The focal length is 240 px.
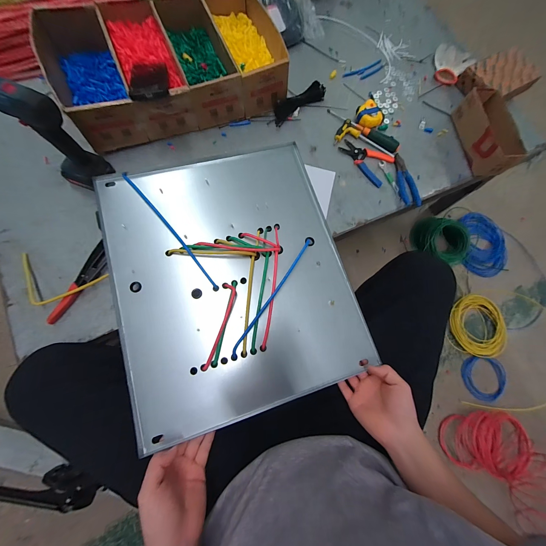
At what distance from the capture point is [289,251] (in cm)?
49.8

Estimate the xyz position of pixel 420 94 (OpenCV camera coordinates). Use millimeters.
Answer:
(472, -569, 770)

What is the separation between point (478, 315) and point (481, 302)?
0.06 meters

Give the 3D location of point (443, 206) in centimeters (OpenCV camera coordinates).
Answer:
(81.2, -31.5, 114.1)

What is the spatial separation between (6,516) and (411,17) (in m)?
2.12

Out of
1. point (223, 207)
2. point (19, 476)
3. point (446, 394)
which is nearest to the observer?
point (223, 207)

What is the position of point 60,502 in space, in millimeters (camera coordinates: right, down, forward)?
(-519, 562, 594)

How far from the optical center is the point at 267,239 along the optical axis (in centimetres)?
49.6

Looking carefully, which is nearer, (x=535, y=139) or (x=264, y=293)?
(x=264, y=293)

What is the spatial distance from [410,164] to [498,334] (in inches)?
36.05

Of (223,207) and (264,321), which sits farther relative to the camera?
(223,207)

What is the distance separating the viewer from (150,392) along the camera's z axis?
0.41 metres

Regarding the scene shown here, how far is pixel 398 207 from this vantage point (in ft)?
2.08

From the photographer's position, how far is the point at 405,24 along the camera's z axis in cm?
86.6

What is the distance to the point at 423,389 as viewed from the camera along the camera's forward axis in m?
0.47

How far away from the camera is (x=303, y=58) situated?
764 mm

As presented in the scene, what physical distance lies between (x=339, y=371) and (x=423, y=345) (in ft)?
0.64

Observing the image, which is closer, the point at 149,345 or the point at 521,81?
the point at 149,345

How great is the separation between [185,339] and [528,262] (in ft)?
5.15

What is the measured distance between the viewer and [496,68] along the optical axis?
2.465ft

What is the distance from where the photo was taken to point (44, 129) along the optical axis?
0.45 meters

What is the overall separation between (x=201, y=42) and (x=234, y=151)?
345 mm

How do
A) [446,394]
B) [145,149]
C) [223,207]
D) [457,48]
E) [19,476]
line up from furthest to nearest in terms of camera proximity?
[446,394] > [457,48] > [19,476] > [145,149] > [223,207]
